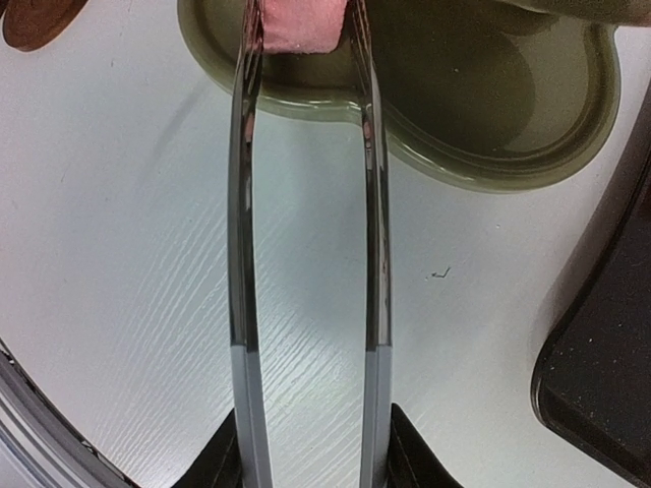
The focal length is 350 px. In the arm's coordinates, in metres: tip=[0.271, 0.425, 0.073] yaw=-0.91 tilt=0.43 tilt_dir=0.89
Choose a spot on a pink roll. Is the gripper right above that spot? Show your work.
Pink roll: at (302, 24)
Spot straight below the gripper: (332, 343)
Offset right in the image ~ -0.007 m
Offset up in the image ~ 0.142 m
Image right, in the arm's axes = (cos(yaw), sin(yaw)) = (cos(-0.91), sin(-0.91)) = (0.614, -0.790)
Image up, in the arm's axes = (-sin(yaw), cos(yaw)) = (0.790, 0.614)
Move = offset right * image right + offset up * image up = -0.007 * (0.614, -0.790) + 0.142 * (0.790, 0.614) = (0.108, 0.093) m
New position = tip + move = (0.271, 0.425) + (0.108, 0.093) = (0.379, 0.518) m
Length of the move = sqrt(0.108**2 + 0.093**2) = 0.143 m
Lined up (within 0.02 m)? 0.143 >= 0.02, so no
